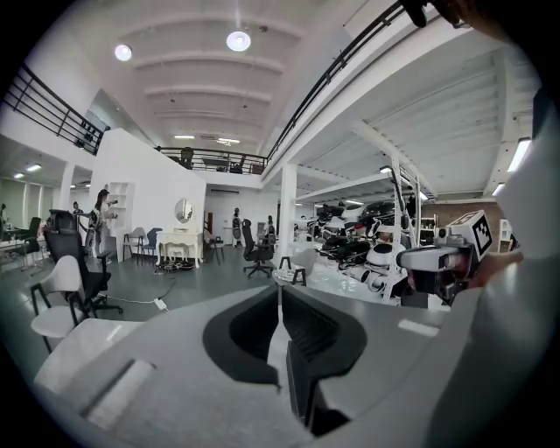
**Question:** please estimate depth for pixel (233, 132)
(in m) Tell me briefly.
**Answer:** It's roughly 6.50 m from the lens.

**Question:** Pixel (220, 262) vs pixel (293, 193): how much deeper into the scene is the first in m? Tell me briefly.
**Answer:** The gap is 0.46 m.

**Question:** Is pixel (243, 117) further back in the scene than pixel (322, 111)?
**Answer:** yes

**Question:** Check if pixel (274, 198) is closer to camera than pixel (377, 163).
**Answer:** no

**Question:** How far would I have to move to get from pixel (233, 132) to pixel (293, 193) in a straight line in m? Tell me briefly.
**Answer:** Roughly 6.55 m.

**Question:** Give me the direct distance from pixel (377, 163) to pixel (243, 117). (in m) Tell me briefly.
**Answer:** Just about 6.28 m.

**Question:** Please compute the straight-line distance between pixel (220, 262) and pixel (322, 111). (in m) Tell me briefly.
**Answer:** It comes to 3.80 m.

